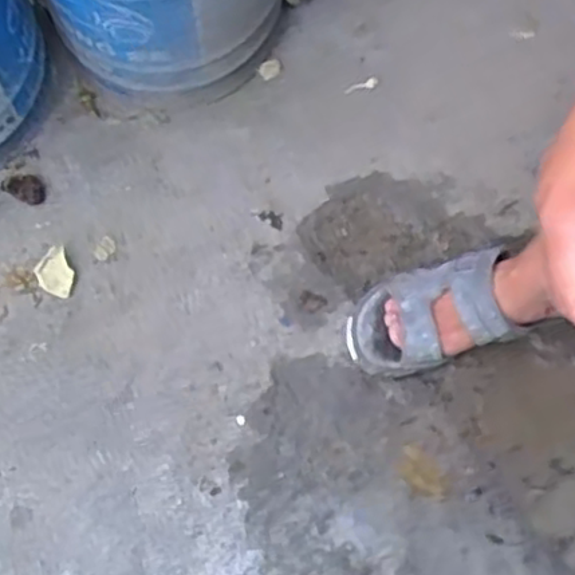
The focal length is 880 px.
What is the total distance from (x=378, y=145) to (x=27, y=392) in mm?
494

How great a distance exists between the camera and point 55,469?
3.057ft

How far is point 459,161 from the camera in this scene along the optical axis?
1045 millimetres

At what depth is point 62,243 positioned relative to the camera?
100.6 cm

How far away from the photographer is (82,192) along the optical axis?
1.021 meters

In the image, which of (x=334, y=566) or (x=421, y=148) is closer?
(x=334, y=566)

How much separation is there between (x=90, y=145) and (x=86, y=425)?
1.095 feet

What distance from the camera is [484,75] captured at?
1077 mm

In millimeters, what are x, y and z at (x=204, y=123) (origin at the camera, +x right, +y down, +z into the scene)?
(-99, -194, 1044)

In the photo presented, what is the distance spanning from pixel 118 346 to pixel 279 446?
0.212 meters

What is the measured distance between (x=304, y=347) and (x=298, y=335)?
0.015m

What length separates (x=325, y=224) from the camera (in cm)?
102.3

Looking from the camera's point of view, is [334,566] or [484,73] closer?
[334,566]

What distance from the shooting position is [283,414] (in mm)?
958

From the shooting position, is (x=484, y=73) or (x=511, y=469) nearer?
(x=511, y=469)

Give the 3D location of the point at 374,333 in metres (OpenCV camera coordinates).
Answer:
(0.093, 0.049, 0.954)

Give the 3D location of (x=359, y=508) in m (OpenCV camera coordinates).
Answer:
(0.076, 0.235, 0.935)

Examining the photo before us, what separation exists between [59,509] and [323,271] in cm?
39.0

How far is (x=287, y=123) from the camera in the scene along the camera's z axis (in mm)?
1048

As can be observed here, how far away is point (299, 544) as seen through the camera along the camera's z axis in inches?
36.43

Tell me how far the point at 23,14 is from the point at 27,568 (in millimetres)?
586
